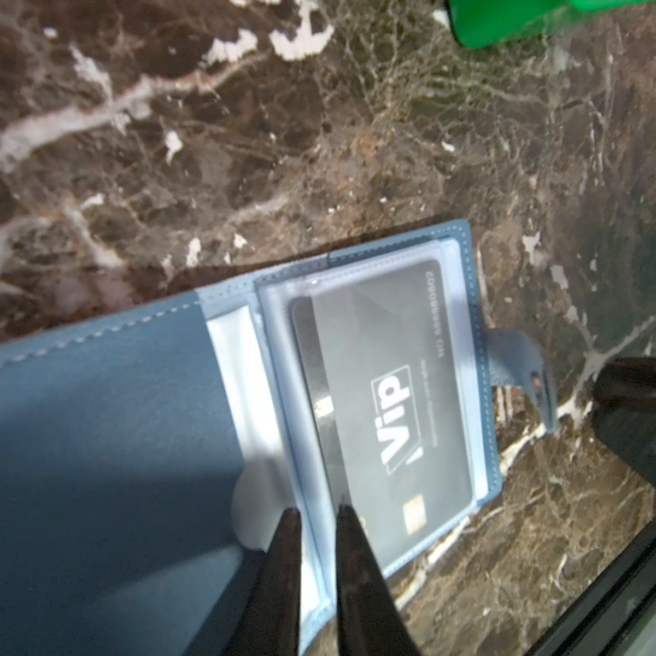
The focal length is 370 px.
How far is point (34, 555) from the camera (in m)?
0.071
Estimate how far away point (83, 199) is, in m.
0.083
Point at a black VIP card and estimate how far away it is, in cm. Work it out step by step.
Position in the image: (371, 329)
Edge pixels: (363, 280), (420, 540)
Size in the image = √((420 − 363)² + (540 − 280)²) = 266 px
Real size ≈ 8.4 cm
Distance = focal length × real size ÷ size in the image = 370 × 8.4 ÷ 266 = 11.7 cm
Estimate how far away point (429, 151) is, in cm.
12.8
